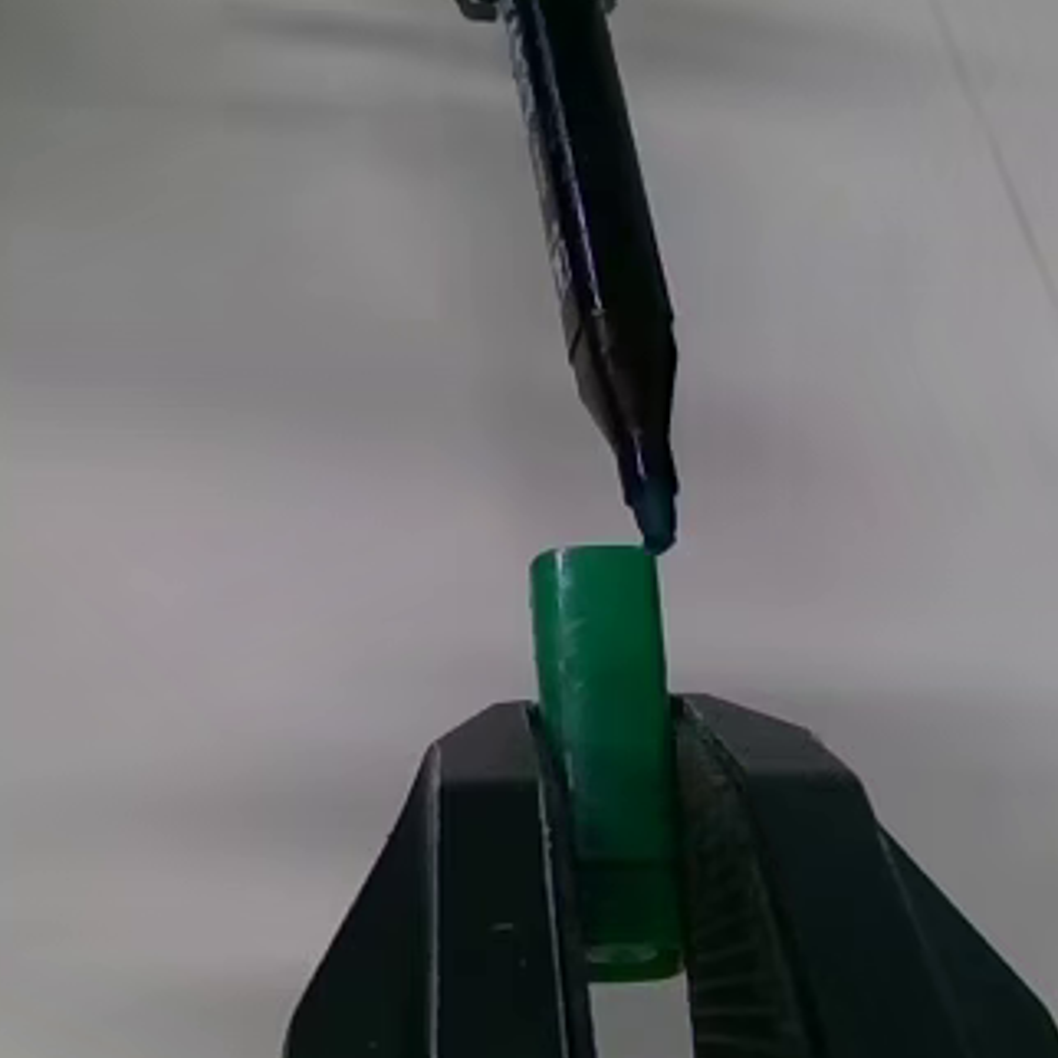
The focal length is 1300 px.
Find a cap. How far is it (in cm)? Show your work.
Location: (599, 688)
Endpoints: (589, 545), (634, 980)
Apparent size = √((634 − 589)² + (980 − 545)²) = 437 px
True size ≈ 3.3 cm
Depth = focal length × true size / apparent size = 1300 × 3.3 / 437 = 9.8 cm
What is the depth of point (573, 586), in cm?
10.0
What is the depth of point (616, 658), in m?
0.10
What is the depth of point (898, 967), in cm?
6.5
